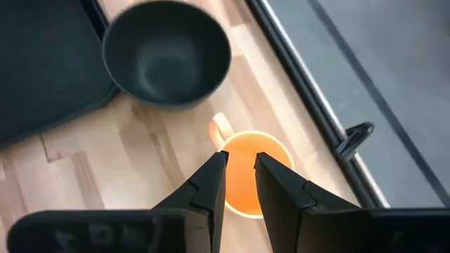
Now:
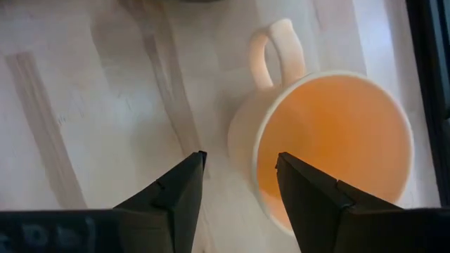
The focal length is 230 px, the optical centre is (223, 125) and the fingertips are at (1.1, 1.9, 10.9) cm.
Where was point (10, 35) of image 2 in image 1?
[74, 143]
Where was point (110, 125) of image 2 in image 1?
[132, 188]
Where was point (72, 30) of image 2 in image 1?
[108, 135]
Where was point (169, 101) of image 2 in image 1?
[168, 167]
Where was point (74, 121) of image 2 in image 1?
[110, 190]
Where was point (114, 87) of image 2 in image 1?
[133, 164]
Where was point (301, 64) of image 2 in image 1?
[232, 133]
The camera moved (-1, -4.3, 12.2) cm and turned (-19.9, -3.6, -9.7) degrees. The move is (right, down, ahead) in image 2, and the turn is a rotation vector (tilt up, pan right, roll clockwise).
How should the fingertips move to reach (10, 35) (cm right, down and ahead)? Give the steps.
Same point in image 1: (74, 143)
Lens distortion: small
With the camera's turn undone = (74, 143) rotated by (19.9, 3.6, 9.7) degrees = (93, 38)
Shift in x = 93 − 10 = 83 px
Pixels from centre = 93 − 223 = -130 px
Depth = (focal length × move right − pixels from centre × move ahead) / shift = (230 × (-1) − (-130) × 12.2) / 83 = (-230 − (-1586)) / 83 = 1356 / 83 = 16.3 cm
Right of the camera = (x − centre x) × depth / focal length = (10 − 223) × 16.3 / 230 = -15.1 cm
Down from the camera = (y − centre y) × depth / focal length = (35 − 125) × 16.3 / 230 = -6.4 cm
From the fingertips = (right, down, depth) − fingertips = (-15.1, -6.4, 16.3) − (1.1, 1.9, 10.9) = (-16.2, -8.3, 5.4) cm
Between the fingers? no
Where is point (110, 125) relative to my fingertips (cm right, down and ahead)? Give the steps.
Same point in image 1: (132, 188)
Lens distortion: small
With the camera's turn undone = (132, 188) rotated by (19.9, 3.6, 9.7) degrees = (148, 92)
Shift in x = 148 − 110 = 38 px
Pixels from centre = 148 − 223 = -75 px
Depth = (focal length × move right − pixels from centre × move ahead) / shift = (230 × (-1) − (-75) × 12.2) / 38 = (-230 − (-915)) / 38 = 685 / 38 = 18.0 cm
Right of the camera = (x − centre x) × depth / focal length = (110 − 223) × 18.0 / 230 = -8.8 cm
Down from the camera = (y − centre y) × depth / focal length = (125 − 125) × 18.0 / 230 = 0.0 cm
From the fingertips = (right, down, depth) − fingertips = (-8.8, 0.0, 18.0) − (1.1, 1.9, 10.9) = (-9.9, -1.9, 7.1) cm
Between the fingers? no
